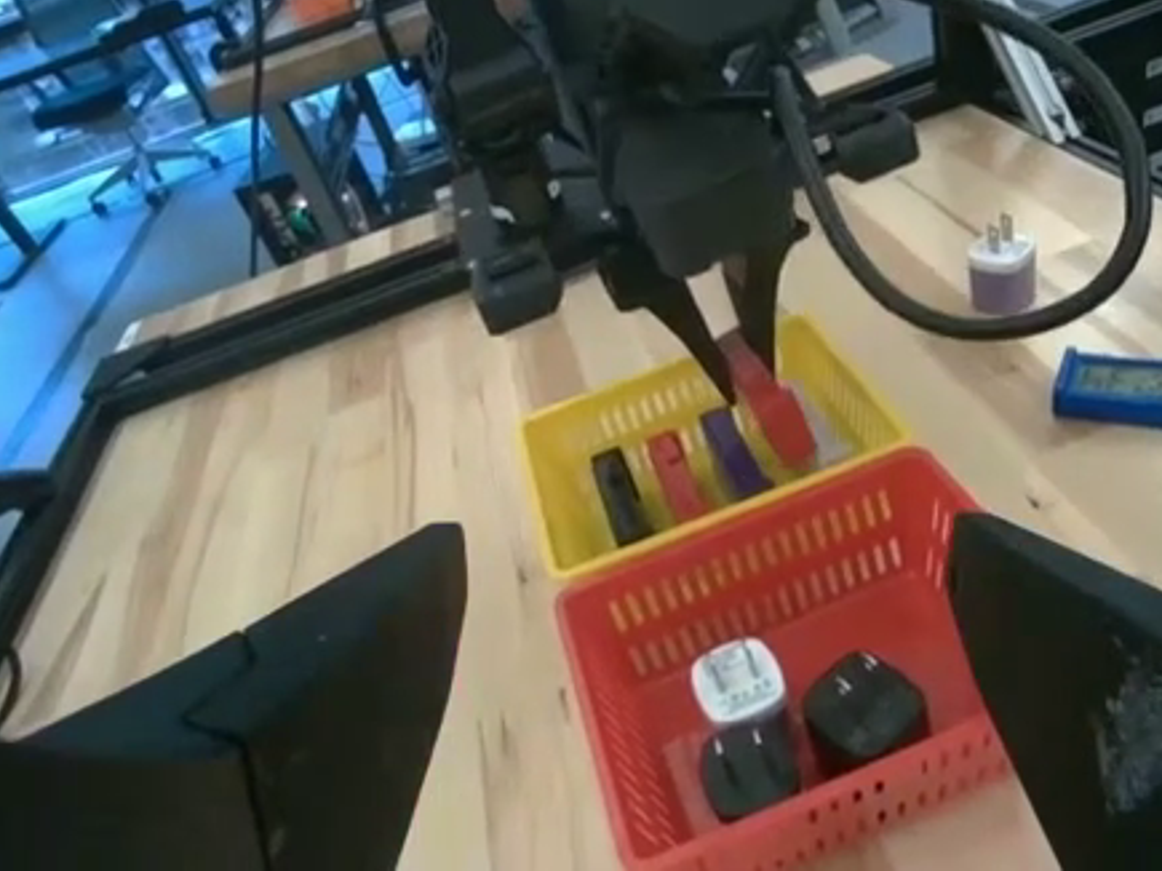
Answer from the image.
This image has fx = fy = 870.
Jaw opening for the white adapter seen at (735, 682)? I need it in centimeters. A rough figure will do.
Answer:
For the white adapter seen at (735, 682), the width is 3 centimeters.
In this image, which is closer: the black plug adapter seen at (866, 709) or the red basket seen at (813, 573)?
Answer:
From the camera's viewpoint, the closer of the black plug adapter seen at (866, 709) and the red basket seen at (813, 573) is the black plug adapter.
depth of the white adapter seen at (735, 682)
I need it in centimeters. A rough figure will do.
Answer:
In camera coordinates, the white adapter seen at (735, 682) has a depth of 30 centimeters.
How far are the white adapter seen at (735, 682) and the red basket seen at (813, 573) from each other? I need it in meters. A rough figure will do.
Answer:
Taking depth into account, the white adapter seen at (735, 682) and the red basket seen at (813, 573) are 0.06 meters apart.
